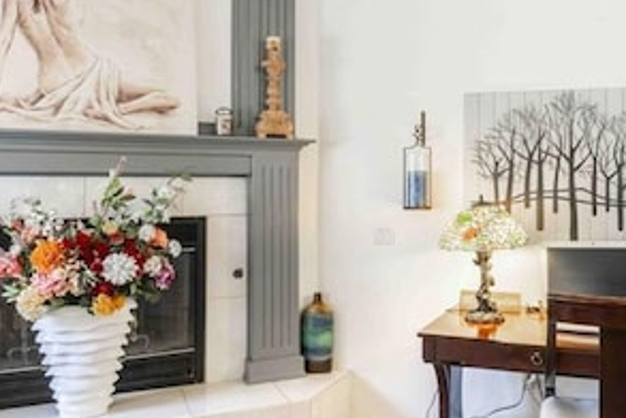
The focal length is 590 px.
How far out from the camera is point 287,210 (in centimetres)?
310

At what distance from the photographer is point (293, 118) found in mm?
3211

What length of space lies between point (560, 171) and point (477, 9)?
938 mm

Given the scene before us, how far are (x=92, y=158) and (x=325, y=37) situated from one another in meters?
1.37

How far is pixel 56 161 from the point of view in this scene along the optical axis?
9.15 ft

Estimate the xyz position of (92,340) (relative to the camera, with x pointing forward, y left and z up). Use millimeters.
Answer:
(2555, 901, -551)

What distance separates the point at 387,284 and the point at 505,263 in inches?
24.8

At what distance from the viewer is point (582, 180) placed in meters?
2.70

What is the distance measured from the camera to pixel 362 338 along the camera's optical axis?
3.18 metres

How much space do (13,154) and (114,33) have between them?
0.72m

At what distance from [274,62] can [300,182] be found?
633 millimetres

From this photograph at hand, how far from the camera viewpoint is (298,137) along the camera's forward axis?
3184 mm

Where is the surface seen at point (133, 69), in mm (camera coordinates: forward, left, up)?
(2930, 835, 662)

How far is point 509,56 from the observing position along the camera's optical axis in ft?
9.49

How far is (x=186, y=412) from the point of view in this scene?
266 cm

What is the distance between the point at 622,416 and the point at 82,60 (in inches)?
106

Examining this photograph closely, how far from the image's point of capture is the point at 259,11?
3.17 meters

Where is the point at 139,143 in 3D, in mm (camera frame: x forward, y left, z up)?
(2869, 792, 301)
